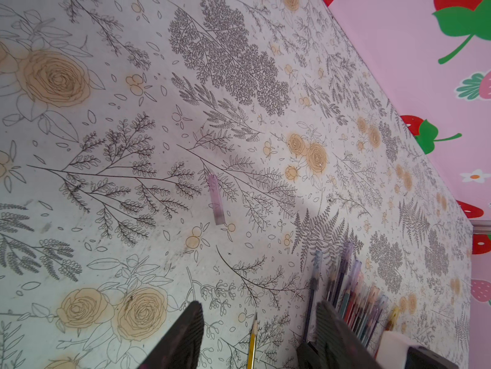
Operator: In the wrist image, what vertical offset does the yellow pencil @ [251, 346] have from the end effector's pointing axis?
Robot: 0.146 metres down
Operator: What is the forward (approach-axis) distance from the jaw tips to the loose translucent purple cap @ [216, 200]?
Robot: Approx. 0.123 metres
Operator: Tell me which way, left or right, the TCP should go for the loose translucent purple cap @ [216, 200].
Robot: Left
Operator: What's the depth of the pencils @ [357, 299] in this frame?
Robot: Approx. 0.314 metres
Operator: Horizontally speaking, is the pencils @ [357, 299] right of the tool tip?
Robot: Yes
